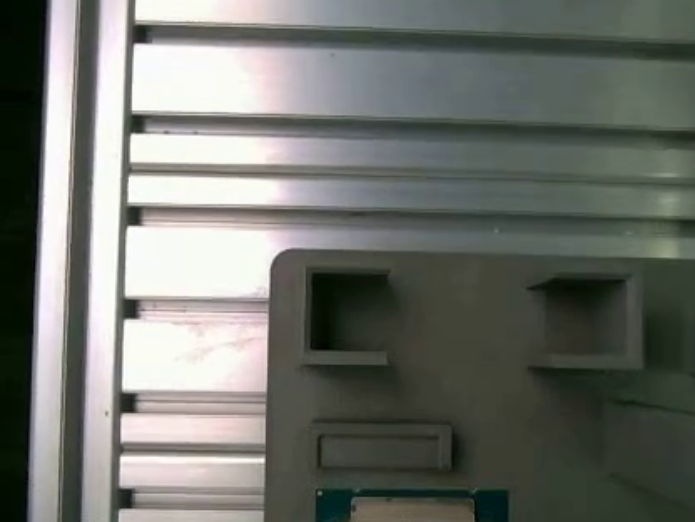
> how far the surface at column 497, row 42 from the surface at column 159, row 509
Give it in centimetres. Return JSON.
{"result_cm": 25.0}
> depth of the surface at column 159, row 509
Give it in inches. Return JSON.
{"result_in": 10.8}
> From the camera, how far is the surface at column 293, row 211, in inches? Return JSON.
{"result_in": 11.5}
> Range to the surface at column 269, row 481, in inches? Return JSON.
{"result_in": 10.5}
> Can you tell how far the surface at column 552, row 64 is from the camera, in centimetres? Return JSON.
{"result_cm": 29.9}
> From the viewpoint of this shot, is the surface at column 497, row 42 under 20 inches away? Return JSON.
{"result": true}
